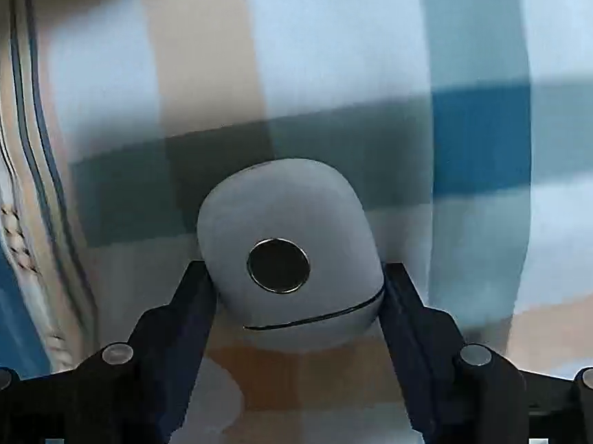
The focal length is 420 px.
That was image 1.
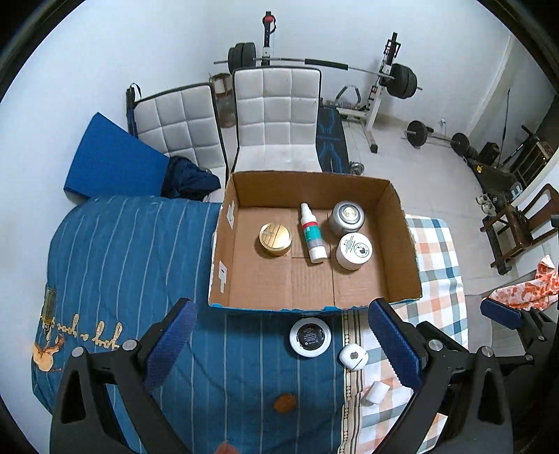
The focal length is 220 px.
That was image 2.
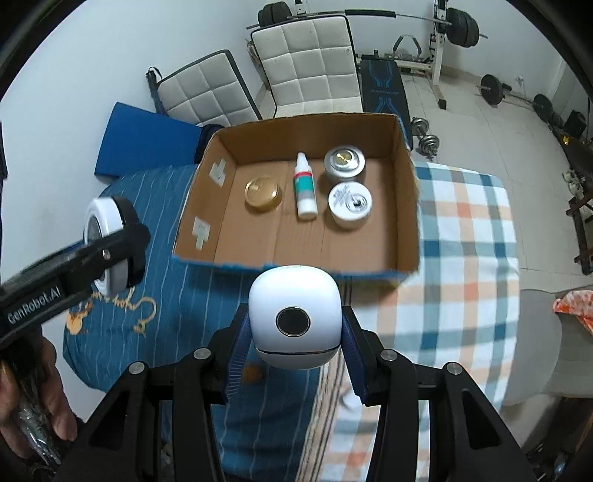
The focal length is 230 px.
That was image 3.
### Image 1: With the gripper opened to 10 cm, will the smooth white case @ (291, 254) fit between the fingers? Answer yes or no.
yes

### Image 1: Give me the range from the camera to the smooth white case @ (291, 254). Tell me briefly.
Approximately 10.5 cm.

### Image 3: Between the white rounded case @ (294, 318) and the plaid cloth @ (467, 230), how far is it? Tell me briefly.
Roughly 37.4 cm.

